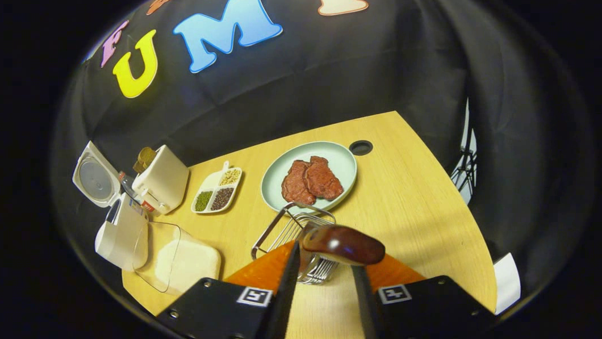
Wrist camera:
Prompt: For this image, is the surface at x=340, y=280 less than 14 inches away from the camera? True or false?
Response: True

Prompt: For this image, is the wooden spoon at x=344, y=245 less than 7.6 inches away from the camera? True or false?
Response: True

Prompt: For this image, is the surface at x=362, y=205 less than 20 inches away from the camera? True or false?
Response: True

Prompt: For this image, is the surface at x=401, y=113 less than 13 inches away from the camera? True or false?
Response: False

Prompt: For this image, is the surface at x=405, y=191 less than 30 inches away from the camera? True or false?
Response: True

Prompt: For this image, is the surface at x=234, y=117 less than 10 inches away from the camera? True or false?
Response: False

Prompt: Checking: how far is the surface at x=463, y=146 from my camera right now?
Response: Maybe 20 inches.

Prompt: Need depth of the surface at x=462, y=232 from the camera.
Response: The camera is 7 inches from the surface at x=462, y=232.

